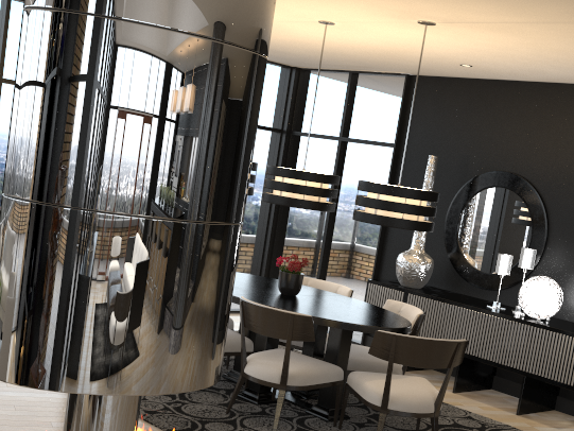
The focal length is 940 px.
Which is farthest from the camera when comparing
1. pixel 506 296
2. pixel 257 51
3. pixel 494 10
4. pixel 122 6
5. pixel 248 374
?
pixel 506 296

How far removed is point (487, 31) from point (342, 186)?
12.6 feet

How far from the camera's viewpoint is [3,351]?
9.80 feet

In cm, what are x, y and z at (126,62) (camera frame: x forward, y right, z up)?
(293, -49, 47)

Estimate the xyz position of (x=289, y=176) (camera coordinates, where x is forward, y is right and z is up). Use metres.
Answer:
(6.58, 0.01, 0.27)

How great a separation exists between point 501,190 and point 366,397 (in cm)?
324

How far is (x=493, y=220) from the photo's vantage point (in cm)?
845

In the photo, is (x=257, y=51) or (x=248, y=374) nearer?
(x=257, y=51)

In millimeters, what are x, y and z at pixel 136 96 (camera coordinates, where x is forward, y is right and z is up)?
(2946, -469, 369)

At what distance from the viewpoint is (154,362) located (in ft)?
10.1

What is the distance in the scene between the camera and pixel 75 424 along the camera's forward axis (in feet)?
10.6

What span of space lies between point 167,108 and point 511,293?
5.88 meters

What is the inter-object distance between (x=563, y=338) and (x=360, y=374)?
2021mm

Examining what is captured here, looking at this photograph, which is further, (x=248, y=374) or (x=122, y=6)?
(x=248, y=374)

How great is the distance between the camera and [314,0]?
5.96 meters

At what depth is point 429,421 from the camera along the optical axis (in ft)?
22.1

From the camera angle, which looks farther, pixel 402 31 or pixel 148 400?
pixel 402 31

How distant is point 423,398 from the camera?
5.81 metres

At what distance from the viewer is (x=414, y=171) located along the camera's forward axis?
9.15 meters

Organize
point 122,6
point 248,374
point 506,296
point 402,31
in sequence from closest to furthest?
point 122,6
point 248,374
point 402,31
point 506,296

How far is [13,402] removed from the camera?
5.74 metres

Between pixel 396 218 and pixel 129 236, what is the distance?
318 centimetres

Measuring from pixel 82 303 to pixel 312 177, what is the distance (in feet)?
12.3
